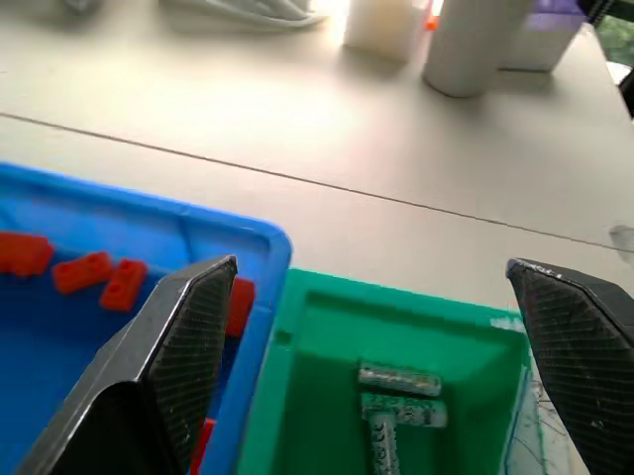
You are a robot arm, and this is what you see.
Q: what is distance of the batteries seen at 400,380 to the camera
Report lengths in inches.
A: The depth of the batteries seen at 400,380 is 8.2 inches.
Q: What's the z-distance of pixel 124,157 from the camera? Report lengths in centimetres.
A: Looking through the camera, pixel 124,157 is about 29.7 centimetres away.
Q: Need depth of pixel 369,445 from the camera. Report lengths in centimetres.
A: Seen from the camera, pixel 369,445 lies at a depth of 20.3 centimetres.
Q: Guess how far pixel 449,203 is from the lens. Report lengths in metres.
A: In camera coordinates, pixel 449,203 has a depth of 0.320 metres.
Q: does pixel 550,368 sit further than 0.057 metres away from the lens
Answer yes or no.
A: yes
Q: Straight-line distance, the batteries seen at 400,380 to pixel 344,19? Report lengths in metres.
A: As the crow flies, the batteries seen at 400,380 to pixel 344,19 is 0.427 metres.
